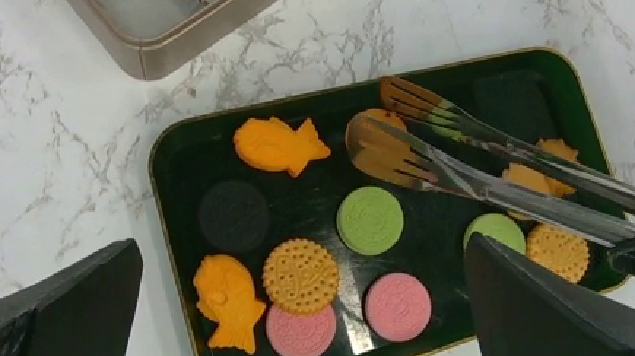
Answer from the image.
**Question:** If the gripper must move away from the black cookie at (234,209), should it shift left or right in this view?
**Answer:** right

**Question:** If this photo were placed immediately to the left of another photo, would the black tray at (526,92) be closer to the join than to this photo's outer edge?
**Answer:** yes

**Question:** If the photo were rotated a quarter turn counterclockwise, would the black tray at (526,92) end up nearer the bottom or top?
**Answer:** top

